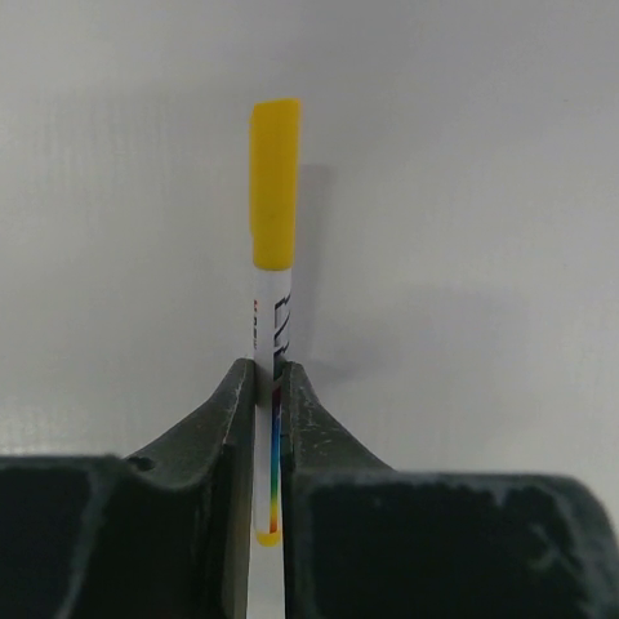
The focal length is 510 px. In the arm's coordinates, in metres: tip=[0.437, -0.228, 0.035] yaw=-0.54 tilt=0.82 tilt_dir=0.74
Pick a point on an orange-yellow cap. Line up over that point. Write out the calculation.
Orange-yellow cap: at (274, 181)
Where the gripper would land: (278, 362)
Gap right in the image ≈ -0.011 m
Gap up in the image ≈ 0.054 m
Image right, in the arm's axes = (cos(yaw), sin(yaw)) = (cos(-0.54), sin(-0.54)) = (0.858, -0.514)
Image up, in the arm's axes = (-sin(yaw), cos(yaw)) = (0.514, 0.858)
Move = gap right * image right + gap up * image up = -0.011 * (0.858, -0.514) + 0.054 * (0.514, 0.858) = (0.018, 0.052) m
Target = tip + move = (0.437, -0.228) + (0.018, 0.052) = (0.455, -0.176) m
Length of the move = sqrt(0.018^2 + 0.052^2) = 0.055 m
Lined up before the move (within 0.02 m)? 0.055 >= 0.02, so no
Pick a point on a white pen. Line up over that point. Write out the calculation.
White pen: at (274, 324)
Where the gripper would land: (278, 362)
Gap right in the image ≈ -0.009 m
Gap up in the image ≈ 0.017 m
Image right, in the arm's axes = (cos(yaw), sin(yaw)) = (cos(-0.54), sin(-0.54)) = (0.858, -0.514)
Image up, in the arm's axes = (-sin(yaw), cos(yaw)) = (0.514, 0.858)
Move = gap right * image right + gap up * image up = -0.009 * (0.858, -0.514) + 0.017 * (0.514, 0.858) = (0.001, 0.019) m
Target = tip + move = (0.437, -0.228) + (0.001, 0.019) = (0.438, -0.209) m
Length of the move = sqrt(0.001^2 + 0.019^2) = 0.019 m
Lined up before the move (within 0.02 m)? 0.019 < 0.02, so yes
